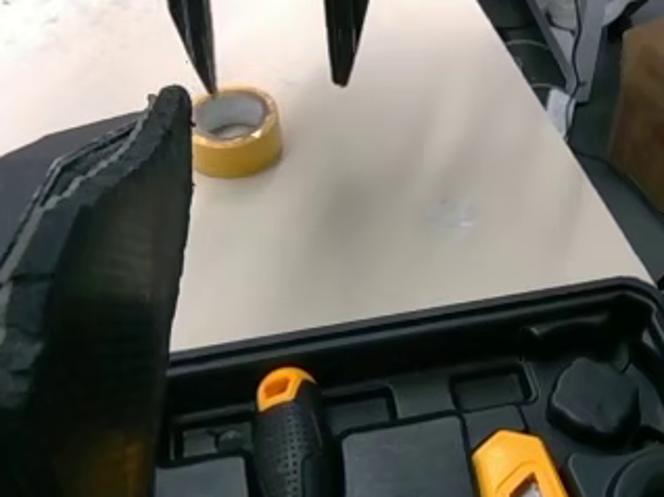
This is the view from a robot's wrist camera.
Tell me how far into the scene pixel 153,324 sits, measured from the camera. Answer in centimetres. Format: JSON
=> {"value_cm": 8.3}
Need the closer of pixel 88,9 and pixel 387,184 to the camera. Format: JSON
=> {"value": "pixel 387,184"}
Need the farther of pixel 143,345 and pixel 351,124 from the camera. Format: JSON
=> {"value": "pixel 351,124"}
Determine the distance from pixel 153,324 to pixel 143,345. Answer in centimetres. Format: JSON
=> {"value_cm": 0.3}
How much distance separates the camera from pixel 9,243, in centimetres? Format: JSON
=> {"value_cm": 6.6}
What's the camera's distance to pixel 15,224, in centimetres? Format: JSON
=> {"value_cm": 6.7}
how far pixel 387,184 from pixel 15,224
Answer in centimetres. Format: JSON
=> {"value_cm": 33.1}
